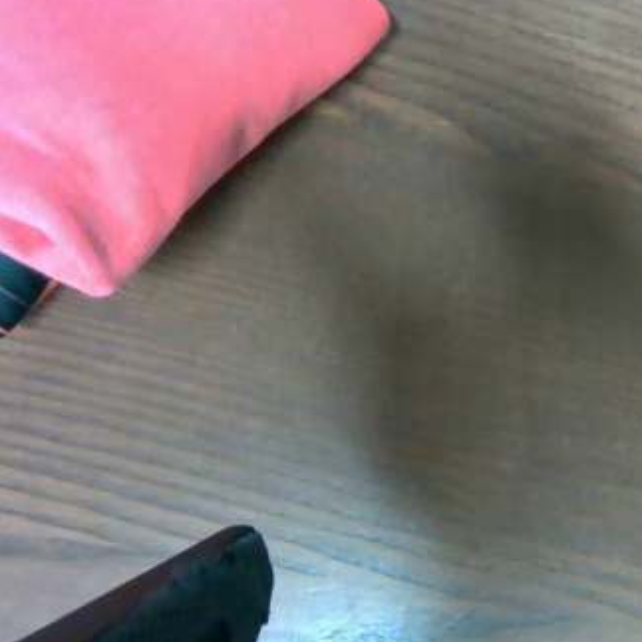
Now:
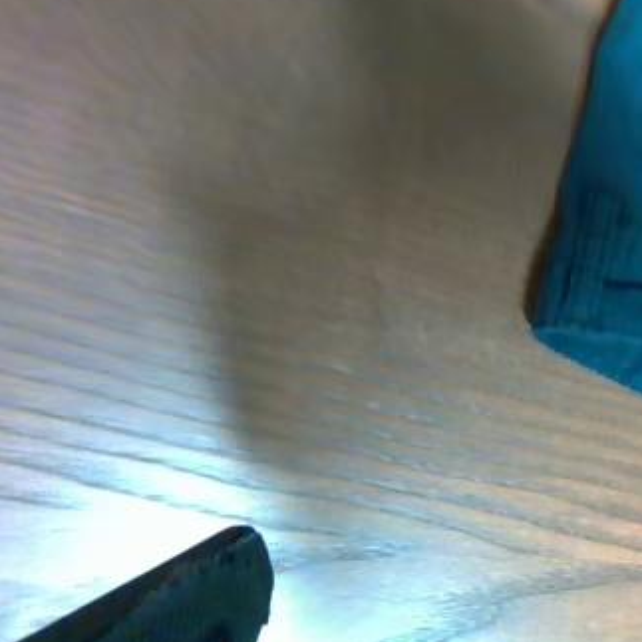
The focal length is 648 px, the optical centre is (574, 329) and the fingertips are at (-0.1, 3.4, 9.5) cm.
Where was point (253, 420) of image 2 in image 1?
[441, 510]
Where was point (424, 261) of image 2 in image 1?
[567, 383]
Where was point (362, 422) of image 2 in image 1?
[523, 511]
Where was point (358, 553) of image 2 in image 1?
[523, 621]
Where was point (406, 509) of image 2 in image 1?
[560, 584]
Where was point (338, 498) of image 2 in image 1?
[507, 574]
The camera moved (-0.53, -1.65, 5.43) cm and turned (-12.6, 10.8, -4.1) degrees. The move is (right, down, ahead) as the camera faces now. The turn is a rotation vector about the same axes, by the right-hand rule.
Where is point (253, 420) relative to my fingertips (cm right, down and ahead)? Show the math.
In image 1: (441, 510)
Lens distortion: small
Without the rotation = (441, 510) rotated by (12.6, -10.8, 4.1) degrees = (306, 354)
Disparity in y = 354 - 420 = -66 px
Pixels from centre = 354 - 329 = 25 px
Depth = (focal length * move down - pixels from centre * move ahead) / disparity = (648 * (-1.65) - 25 * 5.43) / (-66) = (-1069.2 - 135.75) / (-66) = -1204.95 / (-66) = 18.3 cm
Right of the camera = (x - centre x) * depth / focal length = (253 - 574) * 18.3 / 648 = -9.1 cm
Down from the camera = (y - centre y) * depth / focal length = (420 - 329) * 18.3 / 648 = 2.6 cm
From the fingertips = (right, down, depth) - fingertips = (-9.1, 2.6, 18.3) - (-0.1, 3.4, 9.5) = (-9.0, -0.8, 8.8) cm
Would the fingertips close on that exact spot? no
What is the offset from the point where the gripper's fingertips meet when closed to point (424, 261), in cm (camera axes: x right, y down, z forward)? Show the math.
In image 1: (567, 383)
Lens distortion: small
Without the rotation = (567, 383) rotated by (12.6, -10.8, 4.1) degrees = (444, 234)
Disparity in y = 234 - 261 = -27 px
Pixels from centre = 234 - 329 = -95 px
Depth = (focal length * move down - pixels from centre * move ahead) / disparity = (648 * (-1.65) - (-95) * 5.43) / (-27) = (-1069.2 - (-515.85)) / (-27) = -553.35 / (-27) = 20.5 cm
Right of the camera = (x - centre x) * depth / focal length = (424 - 574) * 20.5 / 648 = -4.7 cm
Down from the camera = (y - centre y) * depth / focal length = (261 - 329) * 20.5 / 648 = -2.2 cm
From the fingertips = (right, down, depth) - fingertips = (-4.7, -2.2, 20.5) - (-0.1, 3.4, 9.5) = (-4.6, -5.6, 11.0) cm
Would the fingertips close on that exact spot? no
